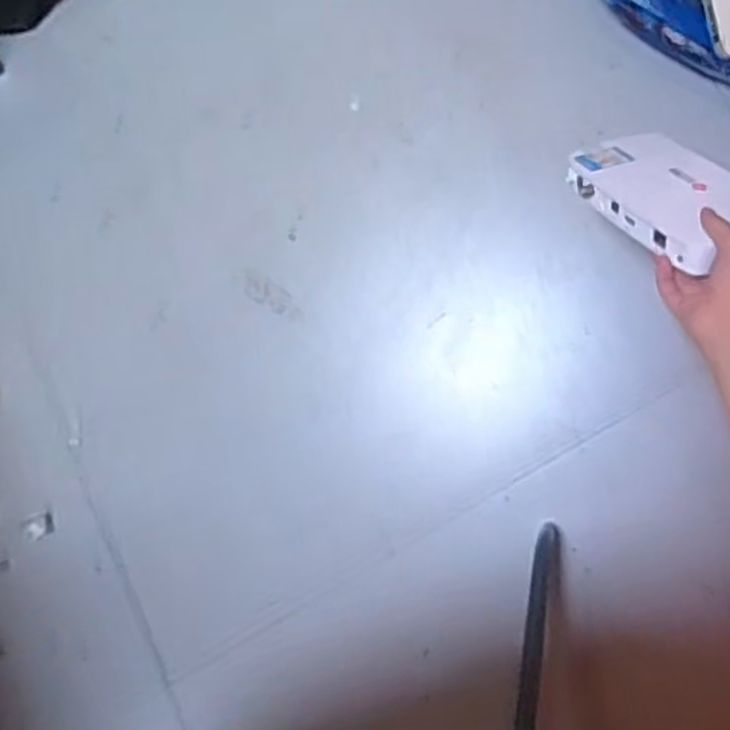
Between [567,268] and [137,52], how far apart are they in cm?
54.5

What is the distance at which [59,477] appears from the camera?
999 mm

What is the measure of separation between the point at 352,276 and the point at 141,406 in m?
0.261

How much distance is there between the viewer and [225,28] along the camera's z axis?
94.6 cm

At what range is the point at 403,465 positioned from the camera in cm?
92.4

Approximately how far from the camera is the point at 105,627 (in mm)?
995

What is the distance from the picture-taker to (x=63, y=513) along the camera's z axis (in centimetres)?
100.1

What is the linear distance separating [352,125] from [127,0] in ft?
0.997

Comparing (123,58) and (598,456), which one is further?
(123,58)

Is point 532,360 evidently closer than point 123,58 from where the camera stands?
Yes

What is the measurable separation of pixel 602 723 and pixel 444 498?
0.832ft

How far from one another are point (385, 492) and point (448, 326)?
0.598 ft

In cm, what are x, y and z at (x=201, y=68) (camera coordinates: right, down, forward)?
(-18.4, -33.8, 95.2)

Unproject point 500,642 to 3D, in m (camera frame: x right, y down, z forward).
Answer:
(0.141, 0.263, 0.887)

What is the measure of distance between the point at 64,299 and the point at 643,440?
631 mm

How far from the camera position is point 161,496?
0.986 meters

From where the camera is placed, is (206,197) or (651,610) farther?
(206,197)

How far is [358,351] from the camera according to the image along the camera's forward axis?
935mm

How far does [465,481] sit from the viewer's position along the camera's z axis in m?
0.902

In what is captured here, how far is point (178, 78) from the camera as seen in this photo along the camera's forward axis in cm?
95.7

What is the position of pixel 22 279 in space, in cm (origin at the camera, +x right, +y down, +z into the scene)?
(-35.6, -10.4, 98.7)
